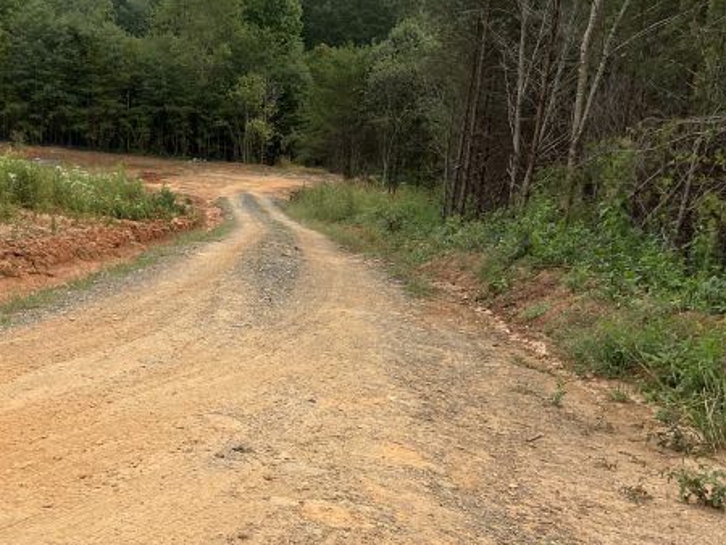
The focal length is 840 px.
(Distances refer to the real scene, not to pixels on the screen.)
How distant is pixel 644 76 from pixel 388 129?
23.4 m

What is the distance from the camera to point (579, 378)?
800cm

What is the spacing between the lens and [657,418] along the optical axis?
6.64 metres

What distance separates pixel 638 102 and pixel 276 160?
40080 mm

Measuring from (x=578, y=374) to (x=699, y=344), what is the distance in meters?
1.02

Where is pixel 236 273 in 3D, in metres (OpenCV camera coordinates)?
(-1.86, 0.02, 12.07)

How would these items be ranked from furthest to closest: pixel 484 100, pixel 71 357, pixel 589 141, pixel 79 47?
pixel 79 47, pixel 484 100, pixel 589 141, pixel 71 357

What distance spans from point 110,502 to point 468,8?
19584 mm

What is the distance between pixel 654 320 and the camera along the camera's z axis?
8.94 meters

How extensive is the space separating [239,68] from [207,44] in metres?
2.69

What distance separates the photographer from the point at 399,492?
14.3 feet

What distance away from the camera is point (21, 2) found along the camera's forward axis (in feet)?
194

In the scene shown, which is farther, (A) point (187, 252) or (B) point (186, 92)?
(B) point (186, 92)

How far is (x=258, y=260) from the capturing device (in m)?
14.1

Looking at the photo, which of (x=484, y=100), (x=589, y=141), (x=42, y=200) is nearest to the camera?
(x=42, y=200)

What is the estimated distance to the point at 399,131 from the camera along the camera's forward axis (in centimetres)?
4028

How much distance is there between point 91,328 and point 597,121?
14911 millimetres

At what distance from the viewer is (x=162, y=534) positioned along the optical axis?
357 cm

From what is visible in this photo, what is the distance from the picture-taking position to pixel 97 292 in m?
9.57

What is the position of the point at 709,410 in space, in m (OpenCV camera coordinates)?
(2.45, 1.01, 6.48)

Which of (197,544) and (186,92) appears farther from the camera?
(186,92)

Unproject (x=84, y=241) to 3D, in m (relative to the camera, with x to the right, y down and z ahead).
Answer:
(-4.43, -0.50, 12.87)

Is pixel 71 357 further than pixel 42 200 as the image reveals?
No
